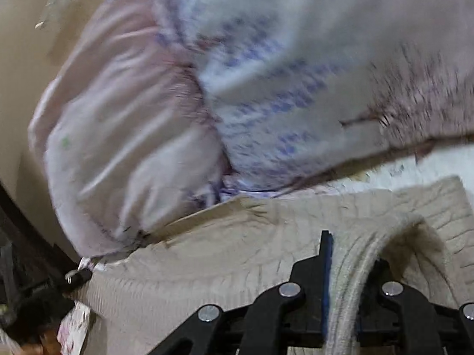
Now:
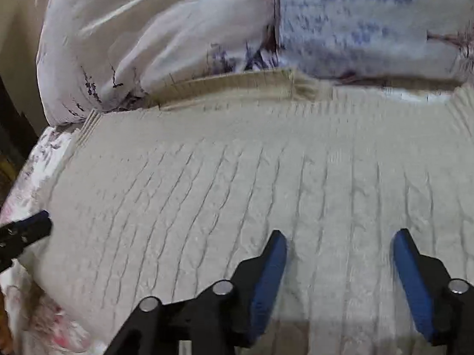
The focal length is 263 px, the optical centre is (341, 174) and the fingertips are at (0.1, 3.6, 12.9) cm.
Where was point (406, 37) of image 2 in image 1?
[324, 134]
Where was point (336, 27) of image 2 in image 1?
[264, 147]
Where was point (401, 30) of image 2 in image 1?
[317, 129]
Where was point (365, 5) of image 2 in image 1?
[278, 120]
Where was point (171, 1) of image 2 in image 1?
[138, 159]
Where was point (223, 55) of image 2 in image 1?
[193, 195]
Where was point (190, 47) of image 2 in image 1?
[165, 195]
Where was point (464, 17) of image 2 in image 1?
[367, 91]
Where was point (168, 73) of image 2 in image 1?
[159, 216]
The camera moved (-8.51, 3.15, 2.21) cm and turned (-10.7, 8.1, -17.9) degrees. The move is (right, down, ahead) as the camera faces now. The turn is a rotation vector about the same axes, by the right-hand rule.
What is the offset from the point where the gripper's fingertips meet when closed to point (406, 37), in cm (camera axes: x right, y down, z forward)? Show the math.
Match in image 1: (324, 134)
Lens distortion: too large to triangulate
Depth ≈ 20.0 cm
Right of the camera ≈ 5.6 cm
Down from the camera ≈ -11.8 cm
From the fingertips = (right, down, depth) − fingertips = (5.6, -11.8, 20.0) − (0.1, 3.6, 12.9) = (5.5, -15.4, 7.1) cm
Is that point where the fingertips would close? no
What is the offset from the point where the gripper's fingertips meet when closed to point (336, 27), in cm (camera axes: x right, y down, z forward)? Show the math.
Match in image 1: (264, 147)
Lens distortion: significant, but it mostly cancels in the depth
With the camera's turn undone = (264, 147) rotated by (10.7, -8.1, 17.9) degrees = (239, 62)
Shift in x = 239 − 336 = -97 px
Pixels from centre = 239 − 341 = -102 px
Depth = (focal length × move right − pixels from centre × move ahead) / shift = (263 × (-8.51) − (-102) × 2.21) / (-97) = (-2238.13 − (-225.42)) / (-97) = -2012.71 / (-97) = 20.7 cm
Right of the camera ≈ -0.4 cm
Down from the camera ≈ -12.9 cm
From the fingertips = (right, down, depth) − fingertips = (-0.4, -12.9, 20.7) − (0.1, 3.6, 12.9) = (-0.5, -16.5, 7.8) cm
Is that point where the fingertips would close? no
